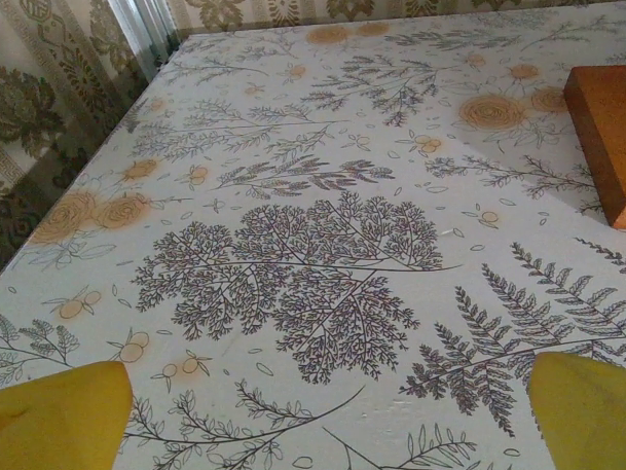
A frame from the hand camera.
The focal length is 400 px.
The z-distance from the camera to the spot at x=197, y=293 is 7.8 inches.
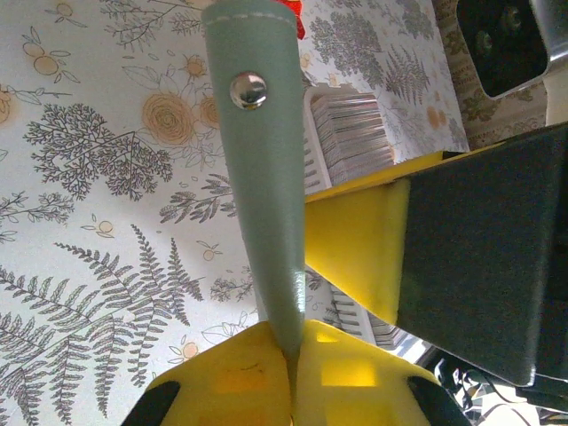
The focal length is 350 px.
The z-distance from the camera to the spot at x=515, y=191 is 2.9 inches.
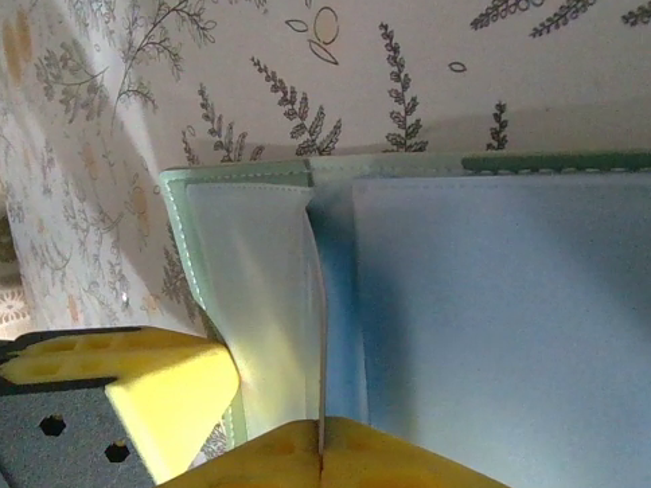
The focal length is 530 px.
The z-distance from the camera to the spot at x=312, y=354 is 5.0 inches.
